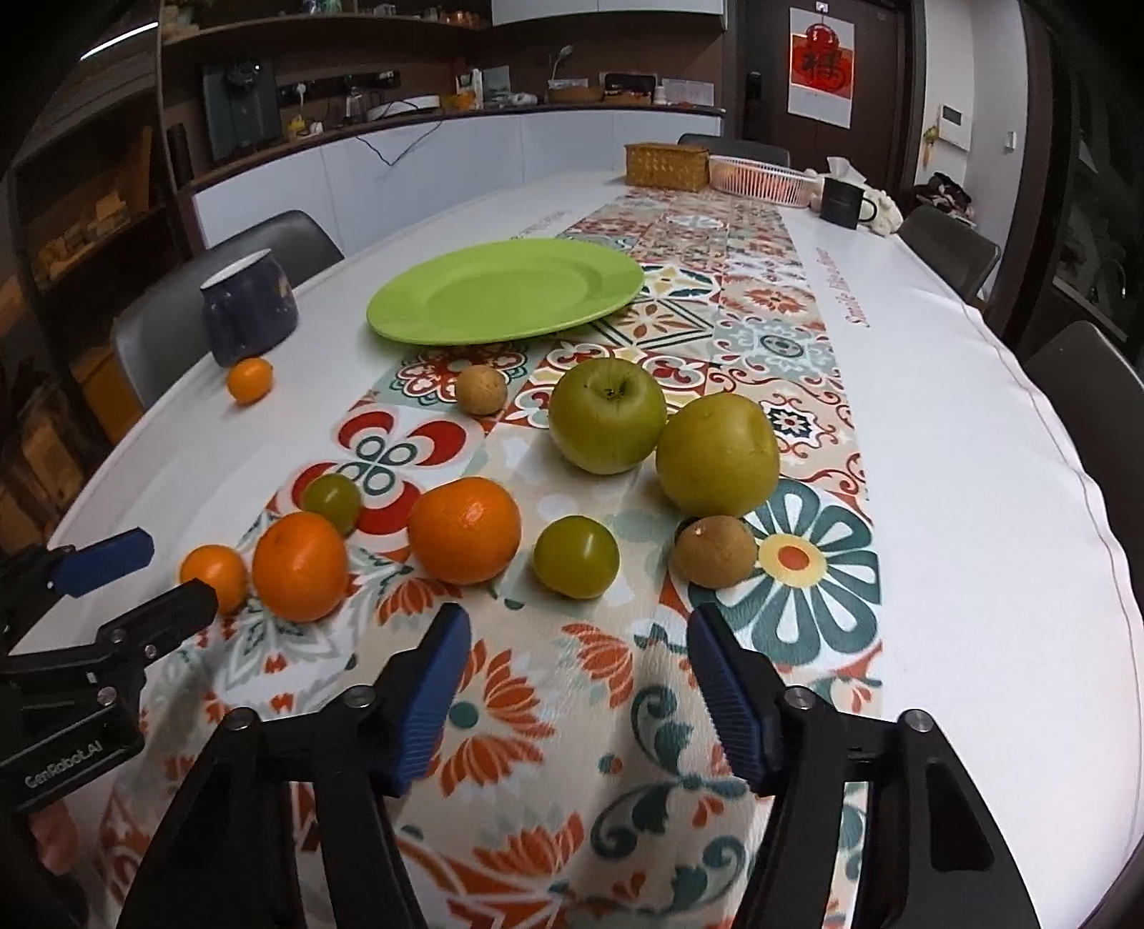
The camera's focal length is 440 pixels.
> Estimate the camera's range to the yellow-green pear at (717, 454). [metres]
0.145
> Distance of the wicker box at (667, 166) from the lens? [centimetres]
70.0
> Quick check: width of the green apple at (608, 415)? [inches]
1.8
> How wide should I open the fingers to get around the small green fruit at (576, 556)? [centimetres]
2.9
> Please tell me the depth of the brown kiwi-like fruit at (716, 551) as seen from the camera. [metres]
0.141
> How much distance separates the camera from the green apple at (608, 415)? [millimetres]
163
